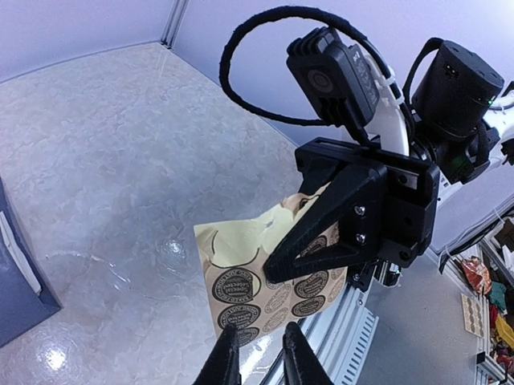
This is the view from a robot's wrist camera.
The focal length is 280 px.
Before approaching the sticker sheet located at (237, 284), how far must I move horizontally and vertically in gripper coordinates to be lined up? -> 1.2 centimeters to the left and 2.0 centimeters down
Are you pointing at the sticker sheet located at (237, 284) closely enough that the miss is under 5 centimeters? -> yep
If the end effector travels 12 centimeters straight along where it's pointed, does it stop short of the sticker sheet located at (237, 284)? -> nope
